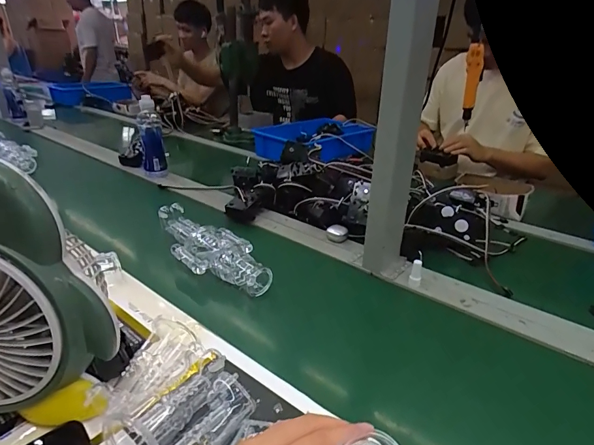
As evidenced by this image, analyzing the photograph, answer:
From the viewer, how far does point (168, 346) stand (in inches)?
19.65

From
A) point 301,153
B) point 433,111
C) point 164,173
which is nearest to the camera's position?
point 301,153

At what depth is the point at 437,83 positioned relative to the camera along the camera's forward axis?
1.372 meters

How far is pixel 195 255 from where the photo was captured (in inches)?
27.93

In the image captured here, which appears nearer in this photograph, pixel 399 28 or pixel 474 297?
pixel 399 28

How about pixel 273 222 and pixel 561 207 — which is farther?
pixel 561 207

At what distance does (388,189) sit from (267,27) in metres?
1.097

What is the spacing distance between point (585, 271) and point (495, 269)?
0.199 meters

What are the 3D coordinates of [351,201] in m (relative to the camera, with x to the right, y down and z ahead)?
(0.120, -0.045, 0.843)

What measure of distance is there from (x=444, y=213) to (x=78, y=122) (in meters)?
2.128

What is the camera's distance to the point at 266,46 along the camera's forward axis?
4.782 ft

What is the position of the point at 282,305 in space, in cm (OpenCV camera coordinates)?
(-2.7, 15.8, 73.6)

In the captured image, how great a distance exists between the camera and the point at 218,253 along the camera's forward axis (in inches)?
27.26

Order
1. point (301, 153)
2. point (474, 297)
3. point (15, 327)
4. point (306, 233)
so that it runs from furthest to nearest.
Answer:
1. point (301, 153)
2. point (306, 233)
3. point (474, 297)
4. point (15, 327)

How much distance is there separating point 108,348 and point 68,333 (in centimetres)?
4.7

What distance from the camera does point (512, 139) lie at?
125.3 cm

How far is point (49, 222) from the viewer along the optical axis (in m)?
0.377

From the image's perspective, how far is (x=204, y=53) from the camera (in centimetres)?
200.0

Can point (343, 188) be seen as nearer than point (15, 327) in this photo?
No

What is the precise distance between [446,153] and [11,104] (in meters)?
1.998

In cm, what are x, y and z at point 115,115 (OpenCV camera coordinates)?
(-94.8, -56.0, 200.3)

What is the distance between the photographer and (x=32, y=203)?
0.367 metres

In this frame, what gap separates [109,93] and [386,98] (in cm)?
199.4
